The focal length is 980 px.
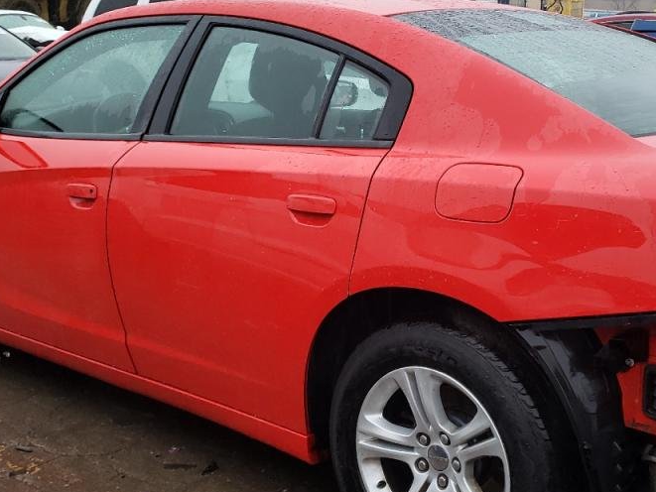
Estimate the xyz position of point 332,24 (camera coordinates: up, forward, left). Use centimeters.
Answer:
(65, 287, -2)

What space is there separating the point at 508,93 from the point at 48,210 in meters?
1.79

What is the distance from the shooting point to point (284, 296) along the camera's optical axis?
276 cm

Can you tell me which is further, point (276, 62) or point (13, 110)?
point (13, 110)

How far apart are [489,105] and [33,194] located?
71.7 inches

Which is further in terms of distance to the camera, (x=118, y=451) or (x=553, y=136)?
(x=118, y=451)

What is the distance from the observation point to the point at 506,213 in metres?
2.27

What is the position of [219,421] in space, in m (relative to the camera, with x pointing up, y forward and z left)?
(-0.56, 3.16, 0.34)

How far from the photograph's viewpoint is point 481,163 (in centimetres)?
238

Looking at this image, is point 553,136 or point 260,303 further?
point 260,303

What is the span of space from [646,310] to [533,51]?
3.33 ft

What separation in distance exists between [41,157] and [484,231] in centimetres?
188

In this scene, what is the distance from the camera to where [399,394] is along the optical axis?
263 centimetres

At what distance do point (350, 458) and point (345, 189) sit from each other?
2.44 feet

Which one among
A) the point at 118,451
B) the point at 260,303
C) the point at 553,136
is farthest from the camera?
the point at 118,451

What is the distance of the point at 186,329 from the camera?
122 inches

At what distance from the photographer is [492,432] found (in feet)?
7.77

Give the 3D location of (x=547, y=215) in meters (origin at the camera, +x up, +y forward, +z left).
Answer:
(0.07, 2.20, -0.50)

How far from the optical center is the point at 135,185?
318 cm

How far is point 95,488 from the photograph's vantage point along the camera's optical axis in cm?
328

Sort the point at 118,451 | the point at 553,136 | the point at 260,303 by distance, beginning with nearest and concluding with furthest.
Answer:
the point at 553,136 < the point at 260,303 < the point at 118,451

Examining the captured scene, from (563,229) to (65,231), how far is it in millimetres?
1905

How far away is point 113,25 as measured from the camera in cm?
360
